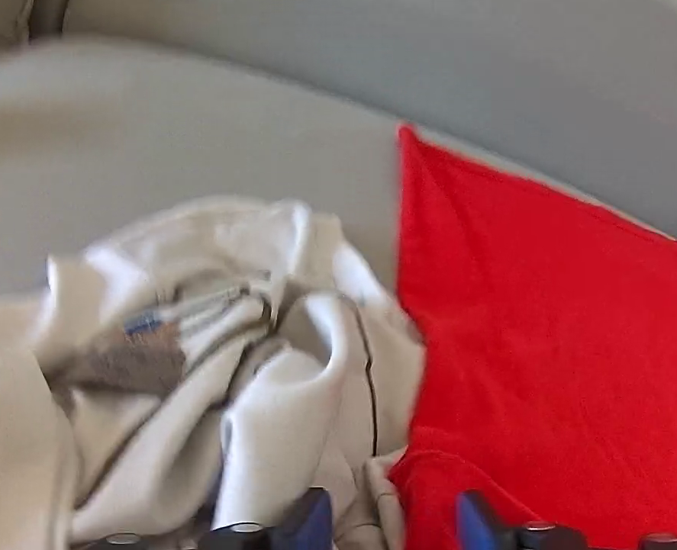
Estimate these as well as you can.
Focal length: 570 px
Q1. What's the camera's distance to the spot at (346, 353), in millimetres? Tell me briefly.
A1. The spot at (346, 353) sits 194 millimetres from the camera.

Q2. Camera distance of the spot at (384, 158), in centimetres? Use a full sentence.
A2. The distance from the camera to the spot at (384, 158) is 45.4 centimetres.

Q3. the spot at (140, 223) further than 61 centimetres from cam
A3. No

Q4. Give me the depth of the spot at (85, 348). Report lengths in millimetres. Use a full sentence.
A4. The distance from the camera to the spot at (85, 348) is 206 millimetres.

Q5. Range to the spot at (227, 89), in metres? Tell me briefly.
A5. The spot at (227, 89) is at a depth of 0.476 metres.

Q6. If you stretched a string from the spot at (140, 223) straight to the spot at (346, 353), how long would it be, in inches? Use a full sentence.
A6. A straight line from the spot at (140, 223) to the spot at (346, 353) would be 7.1 inches long.

